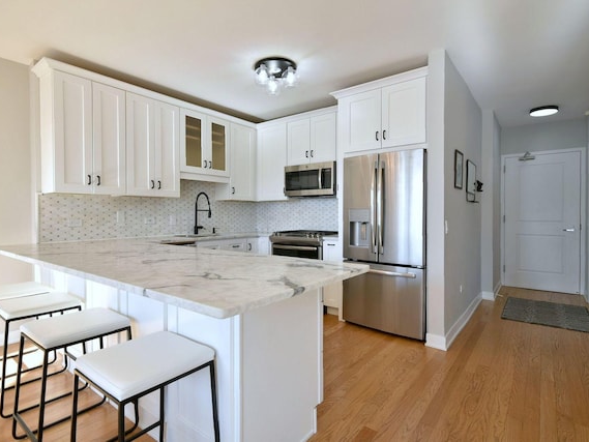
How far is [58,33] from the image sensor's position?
242cm

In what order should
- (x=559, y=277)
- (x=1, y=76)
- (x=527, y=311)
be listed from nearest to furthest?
(x=1, y=76), (x=527, y=311), (x=559, y=277)

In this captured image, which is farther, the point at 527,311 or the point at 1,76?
the point at 527,311

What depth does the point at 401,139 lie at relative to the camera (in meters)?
3.05

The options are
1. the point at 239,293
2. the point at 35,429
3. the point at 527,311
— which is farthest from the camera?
the point at 527,311

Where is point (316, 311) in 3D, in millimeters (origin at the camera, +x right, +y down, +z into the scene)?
(107, 454, 1696)

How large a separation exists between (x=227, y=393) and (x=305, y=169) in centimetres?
307

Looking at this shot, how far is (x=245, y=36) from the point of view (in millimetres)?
2497

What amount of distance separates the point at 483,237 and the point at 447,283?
76.9 inches

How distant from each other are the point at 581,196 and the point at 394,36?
13.0 feet

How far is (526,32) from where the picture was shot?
99.0 inches

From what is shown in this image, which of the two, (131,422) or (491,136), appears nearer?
(131,422)

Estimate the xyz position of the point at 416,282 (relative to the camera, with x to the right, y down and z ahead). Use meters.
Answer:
(1.06, 0.53, 2.95)

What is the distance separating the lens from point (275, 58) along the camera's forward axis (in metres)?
2.83

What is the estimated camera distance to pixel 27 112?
2.92 m

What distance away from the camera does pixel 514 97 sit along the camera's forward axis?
392 cm

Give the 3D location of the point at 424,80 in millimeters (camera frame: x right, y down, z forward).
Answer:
(1112, -1205, 2912)

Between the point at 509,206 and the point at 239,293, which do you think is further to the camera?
the point at 509,206

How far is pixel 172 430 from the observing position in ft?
5.02

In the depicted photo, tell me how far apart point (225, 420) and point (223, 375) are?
0.18 m

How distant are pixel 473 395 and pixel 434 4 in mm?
2473

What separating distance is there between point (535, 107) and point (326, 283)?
442 centimetres
